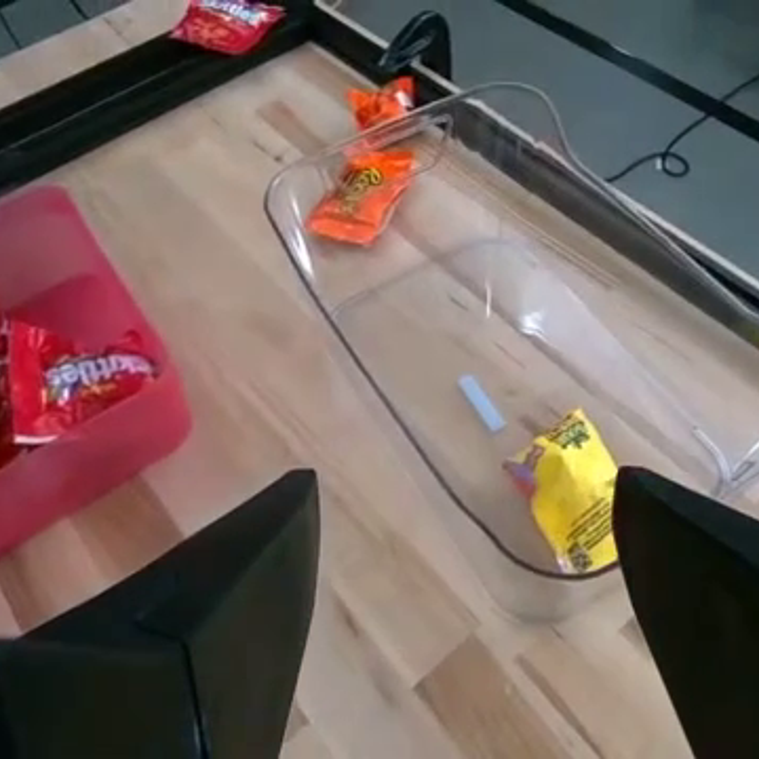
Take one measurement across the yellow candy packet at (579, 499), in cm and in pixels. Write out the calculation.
Real size ≈ 6.9 cm
Endpoints: (543, 435), (614, 562)
Apparent size = √((614 − 543)² + (562 − 435)²) = 145 px
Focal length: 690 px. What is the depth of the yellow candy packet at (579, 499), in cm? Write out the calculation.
Distance from the camera = focal length × real size ÷ apparent size = 690 × 6.9 ÷ 145 = 32.8 cm
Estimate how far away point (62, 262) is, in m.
0.45
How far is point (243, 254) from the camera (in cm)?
47.2
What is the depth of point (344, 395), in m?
0.40
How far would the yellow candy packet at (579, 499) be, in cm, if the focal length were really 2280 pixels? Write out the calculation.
Distance from the camera = focal length × real size ÷ apparent size = 2280 × 6.9 ÷ 145 = 108.5 cm
